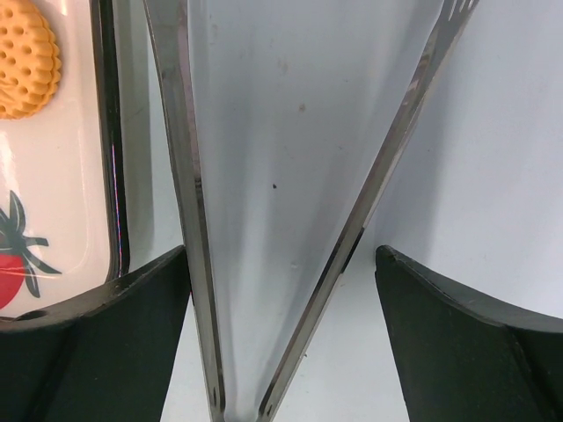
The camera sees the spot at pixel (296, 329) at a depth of one hundred sixty-five millimetres.
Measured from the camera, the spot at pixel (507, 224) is one hundred forty-four millimetres away.
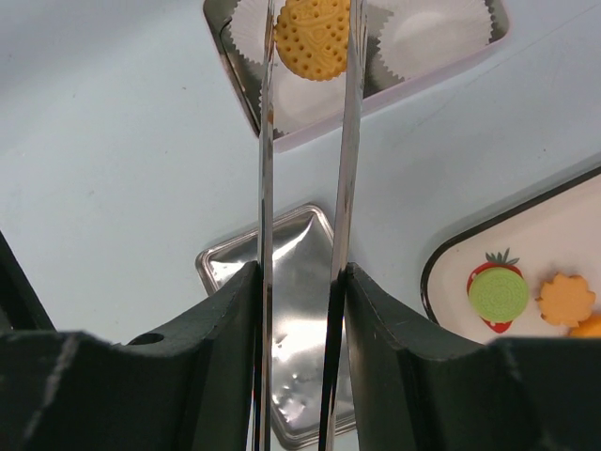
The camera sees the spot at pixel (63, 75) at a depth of three hundred seventeen millimetres.
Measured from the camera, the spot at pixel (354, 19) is one hundred eighty-six millimetres away.
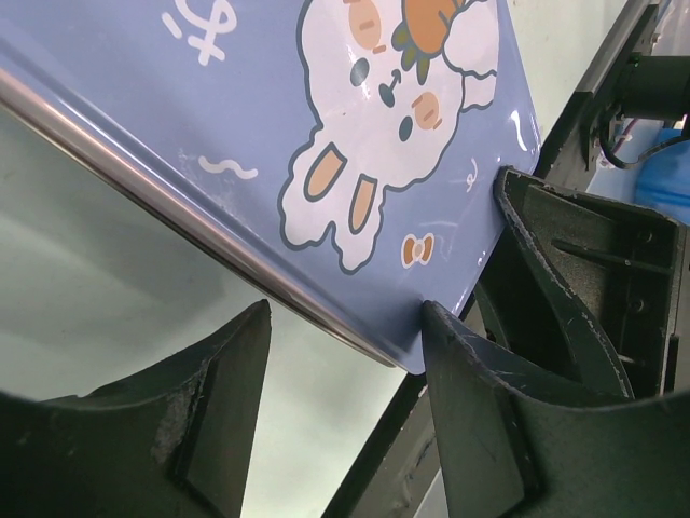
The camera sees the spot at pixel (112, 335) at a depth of one hundred thirty millimetres.
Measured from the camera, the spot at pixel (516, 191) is one hundred sixty-seven millimetres away.
